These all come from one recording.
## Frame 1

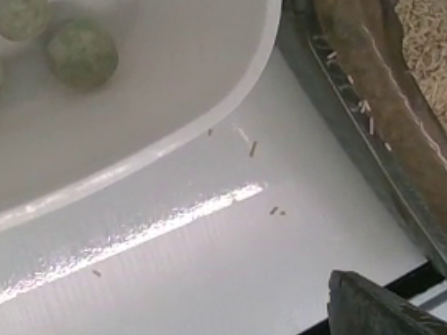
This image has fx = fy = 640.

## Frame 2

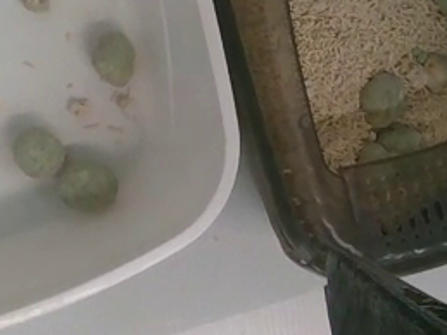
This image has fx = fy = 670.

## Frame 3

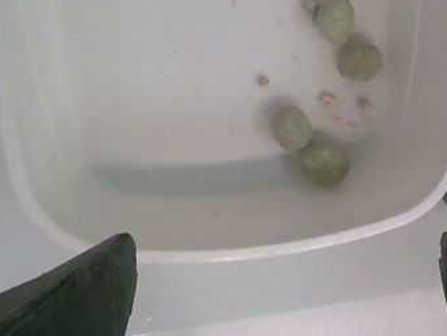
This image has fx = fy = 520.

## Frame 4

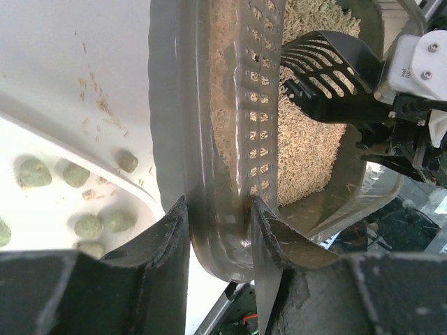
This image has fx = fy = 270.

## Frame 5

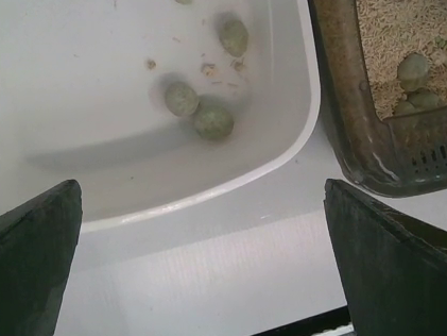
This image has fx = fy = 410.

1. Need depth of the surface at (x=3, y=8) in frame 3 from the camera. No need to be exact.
30 cm.
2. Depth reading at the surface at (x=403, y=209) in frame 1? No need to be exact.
39 cm.
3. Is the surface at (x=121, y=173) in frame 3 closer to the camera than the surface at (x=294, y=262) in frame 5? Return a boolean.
True
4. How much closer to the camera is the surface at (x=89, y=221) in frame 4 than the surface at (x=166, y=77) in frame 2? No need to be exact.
7 cm.
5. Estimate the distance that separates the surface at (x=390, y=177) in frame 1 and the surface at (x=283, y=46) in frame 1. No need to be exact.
9 cm.
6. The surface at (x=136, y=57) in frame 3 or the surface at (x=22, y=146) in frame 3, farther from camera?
The surface at (x=136, y=57) in frame 3.
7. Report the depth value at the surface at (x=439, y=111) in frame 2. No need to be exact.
49 cm.
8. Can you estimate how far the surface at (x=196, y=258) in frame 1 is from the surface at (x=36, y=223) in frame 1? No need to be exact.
10 cm.
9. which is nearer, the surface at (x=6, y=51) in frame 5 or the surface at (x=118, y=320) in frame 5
The surface at (x=6, y=51) in frame 5.
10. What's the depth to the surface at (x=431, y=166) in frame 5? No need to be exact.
36 cm.
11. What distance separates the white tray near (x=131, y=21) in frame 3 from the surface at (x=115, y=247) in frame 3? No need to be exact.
26 cm.
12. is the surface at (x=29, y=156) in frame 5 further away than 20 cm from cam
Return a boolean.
True
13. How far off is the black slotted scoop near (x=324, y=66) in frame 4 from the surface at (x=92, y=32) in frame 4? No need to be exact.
24 cm.
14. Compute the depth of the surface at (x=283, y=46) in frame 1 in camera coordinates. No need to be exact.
37 cm.
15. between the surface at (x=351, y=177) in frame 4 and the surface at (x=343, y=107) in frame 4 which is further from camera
The surface at (x=351, y=177) in frame 4.
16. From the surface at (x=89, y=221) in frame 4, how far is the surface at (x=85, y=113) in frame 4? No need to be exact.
13 cm.
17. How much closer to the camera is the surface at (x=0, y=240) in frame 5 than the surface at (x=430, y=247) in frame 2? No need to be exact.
33 cm.
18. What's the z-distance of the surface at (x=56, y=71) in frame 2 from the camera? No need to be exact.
40 cm.
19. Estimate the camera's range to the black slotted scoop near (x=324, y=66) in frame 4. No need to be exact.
25 cm.
